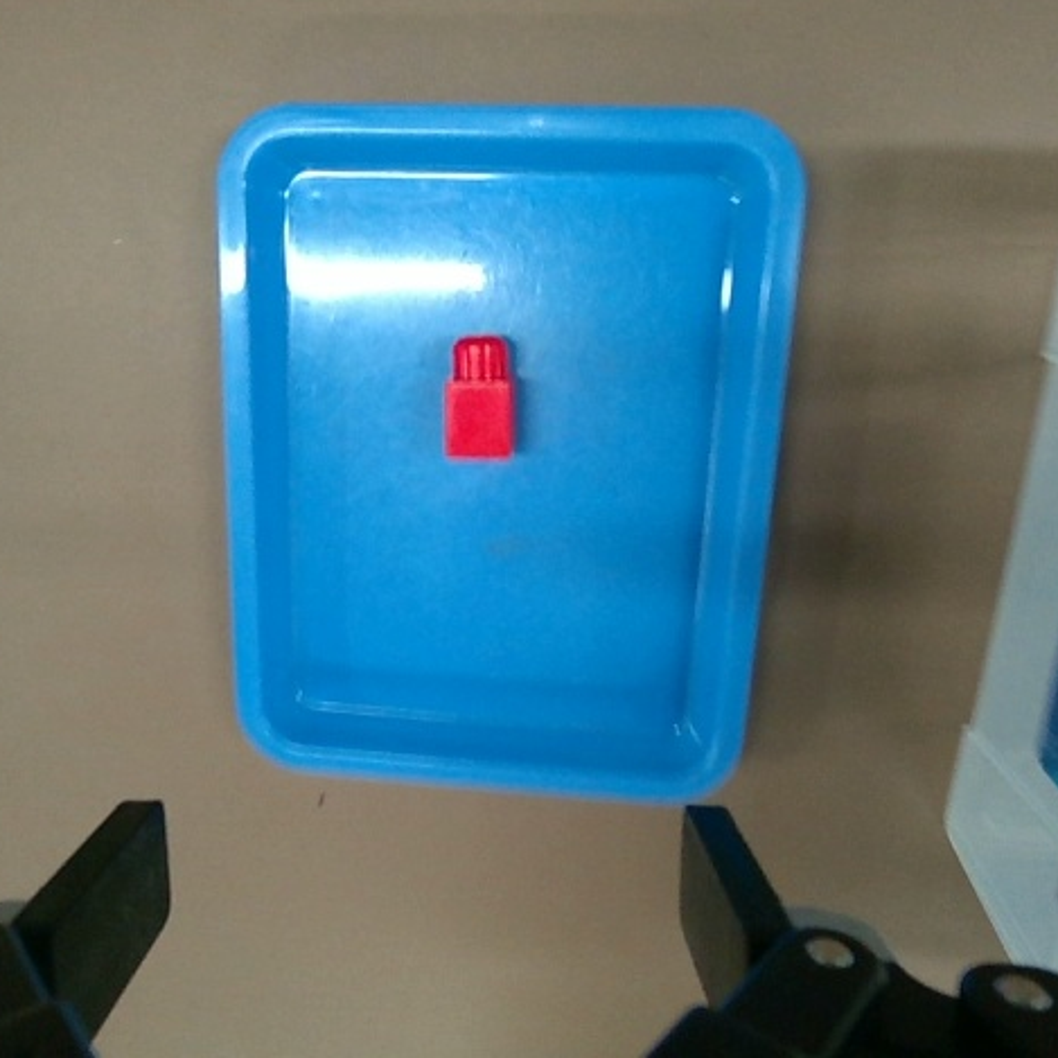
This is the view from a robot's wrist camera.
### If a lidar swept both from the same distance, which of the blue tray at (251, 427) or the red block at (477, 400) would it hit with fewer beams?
the red block

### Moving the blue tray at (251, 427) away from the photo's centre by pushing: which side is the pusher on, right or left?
right

